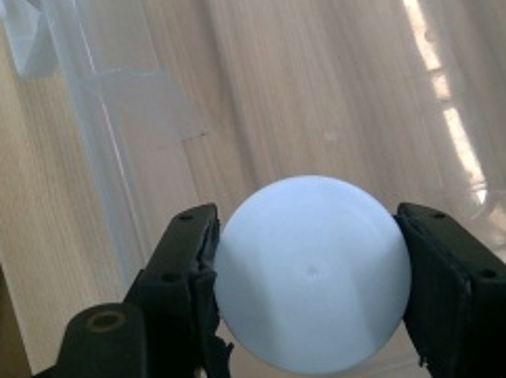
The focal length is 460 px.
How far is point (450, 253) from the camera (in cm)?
7.8
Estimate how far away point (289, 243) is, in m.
0.09
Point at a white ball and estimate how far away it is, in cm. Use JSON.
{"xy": [310, 260], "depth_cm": 8.8}
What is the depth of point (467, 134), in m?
0.21
